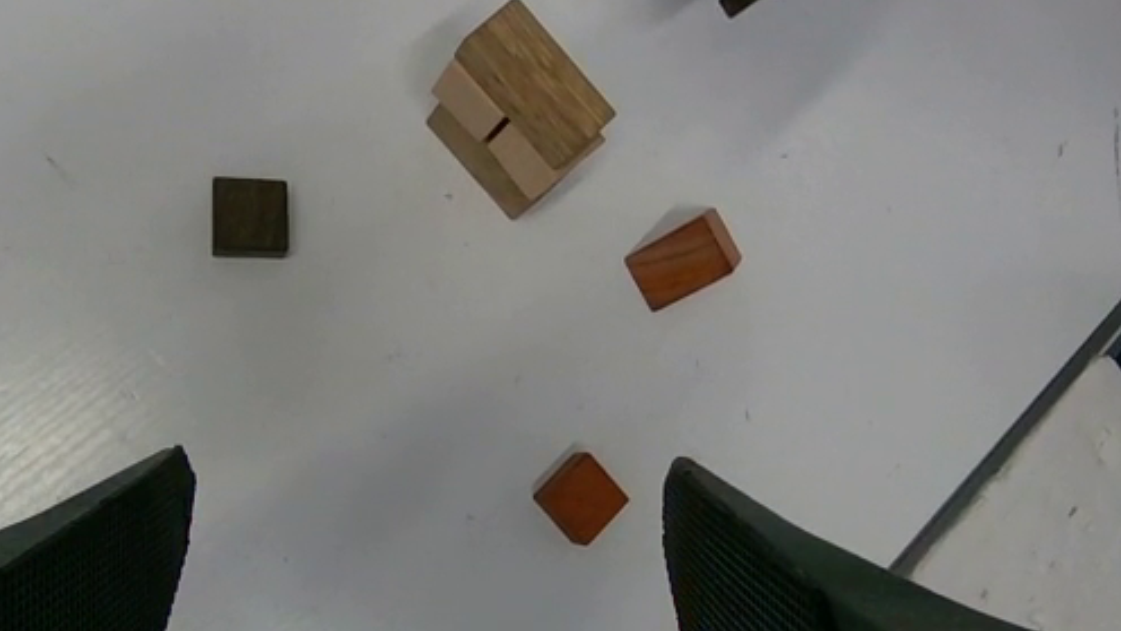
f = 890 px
measured depth of the block at (579, 496):
0.388 m
the block at (579, 496) aperture needed:
0.032 m
